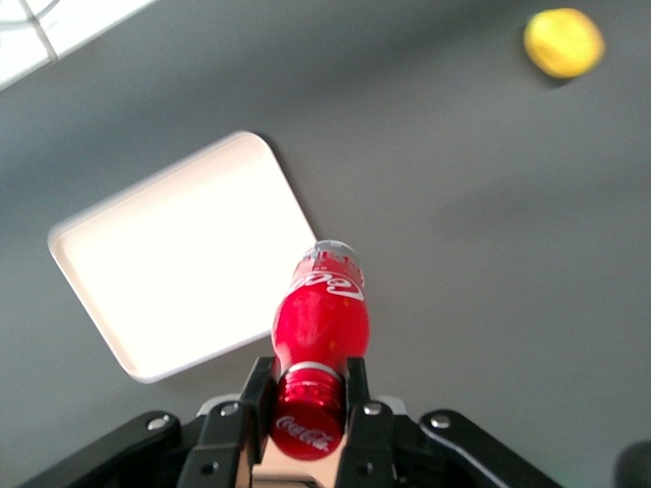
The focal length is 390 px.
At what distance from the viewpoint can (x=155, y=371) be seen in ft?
2.00

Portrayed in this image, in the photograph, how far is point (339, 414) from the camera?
122 mm

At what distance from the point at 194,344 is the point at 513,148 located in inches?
20.52

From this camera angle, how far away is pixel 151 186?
54.6cm

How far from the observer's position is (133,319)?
1.952 feet

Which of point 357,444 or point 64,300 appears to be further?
point 64,300

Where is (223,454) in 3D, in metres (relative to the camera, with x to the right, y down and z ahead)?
(-0.024, 0.047, 0.086)

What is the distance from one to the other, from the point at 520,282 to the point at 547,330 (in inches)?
3.21

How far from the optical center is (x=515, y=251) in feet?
1.68

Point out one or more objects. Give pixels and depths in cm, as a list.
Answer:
- pale pinkish-white tray (184, 254): 56.3 cm
- red cap (305, 419): 12.1 cm

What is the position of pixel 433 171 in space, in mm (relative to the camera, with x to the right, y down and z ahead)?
(133, -94, 501)

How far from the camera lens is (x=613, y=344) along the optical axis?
0.53 m

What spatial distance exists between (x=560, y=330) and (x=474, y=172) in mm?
249

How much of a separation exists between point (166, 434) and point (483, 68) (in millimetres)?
505

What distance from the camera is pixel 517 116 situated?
1.561 ft

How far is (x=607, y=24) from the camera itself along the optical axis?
1.455 ft

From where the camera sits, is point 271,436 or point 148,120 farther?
point 148,120

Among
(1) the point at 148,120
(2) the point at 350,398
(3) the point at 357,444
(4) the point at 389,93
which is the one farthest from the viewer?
(1) the point at 148,120
